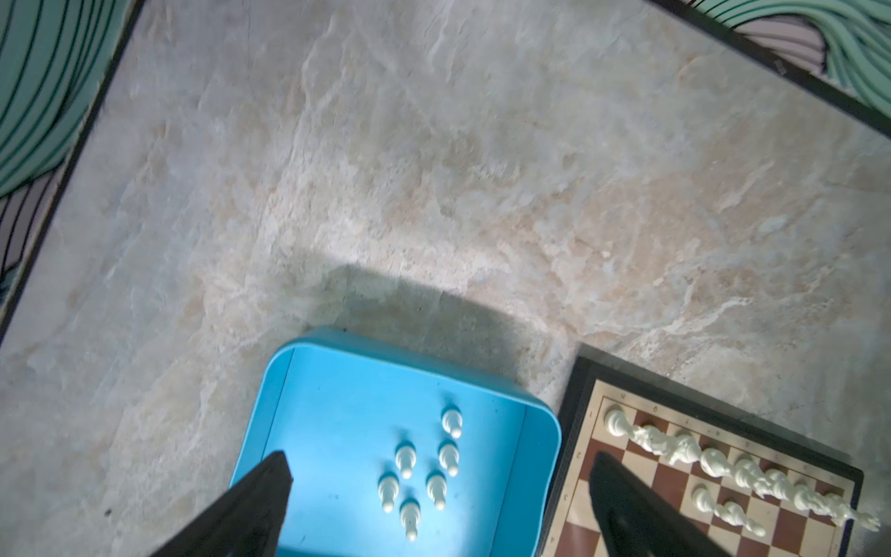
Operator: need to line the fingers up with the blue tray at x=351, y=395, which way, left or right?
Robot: left
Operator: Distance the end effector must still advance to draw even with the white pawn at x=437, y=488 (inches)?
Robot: about 3.3 inches
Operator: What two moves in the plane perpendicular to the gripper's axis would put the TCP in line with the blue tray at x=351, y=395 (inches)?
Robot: 2.5 inches left, 3.3 inches down
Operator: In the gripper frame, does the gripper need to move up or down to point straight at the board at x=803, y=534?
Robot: down
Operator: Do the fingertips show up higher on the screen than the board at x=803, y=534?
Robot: yes
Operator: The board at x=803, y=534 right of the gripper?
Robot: yes
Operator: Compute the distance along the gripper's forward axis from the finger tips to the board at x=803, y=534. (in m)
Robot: about 0.086 metres
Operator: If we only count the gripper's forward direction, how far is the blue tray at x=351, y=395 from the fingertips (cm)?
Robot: about 11.4 centimetres
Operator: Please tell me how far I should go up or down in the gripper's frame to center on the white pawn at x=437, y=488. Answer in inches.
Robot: 5.6 inches down
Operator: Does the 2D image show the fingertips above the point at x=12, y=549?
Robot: yes
